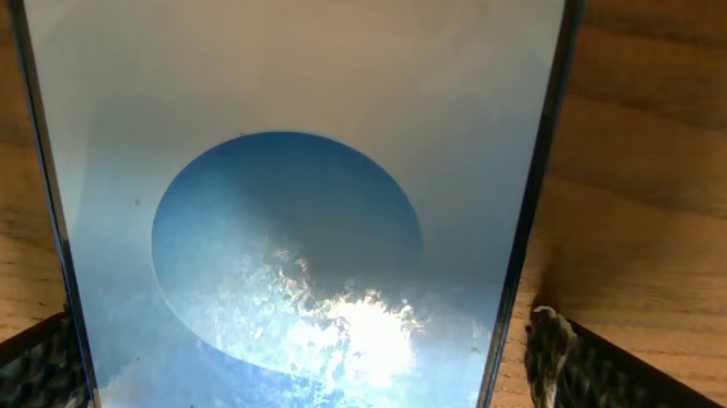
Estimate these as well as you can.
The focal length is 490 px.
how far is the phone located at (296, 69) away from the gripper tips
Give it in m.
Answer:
0.054 metres.
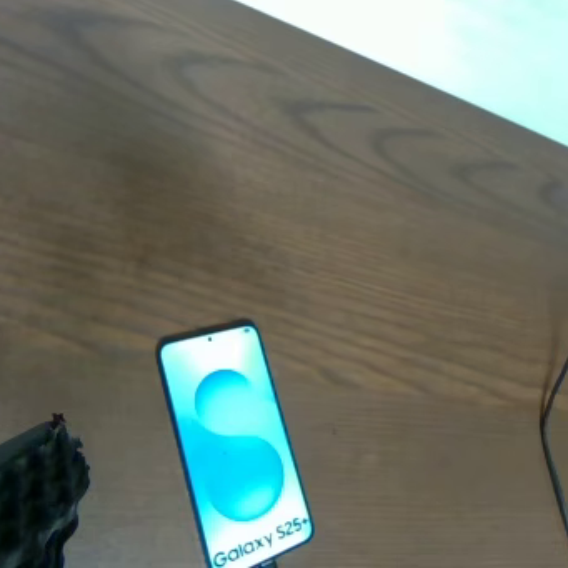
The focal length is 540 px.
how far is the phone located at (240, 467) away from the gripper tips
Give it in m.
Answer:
0.297 metres.
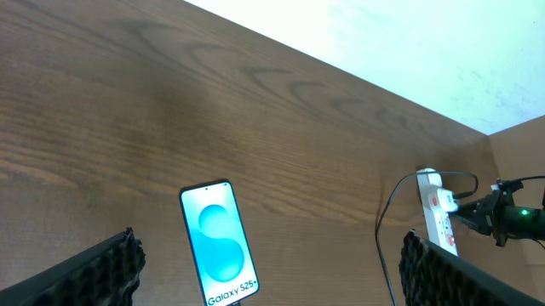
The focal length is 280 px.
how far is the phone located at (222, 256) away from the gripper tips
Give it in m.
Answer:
0.297 metres.
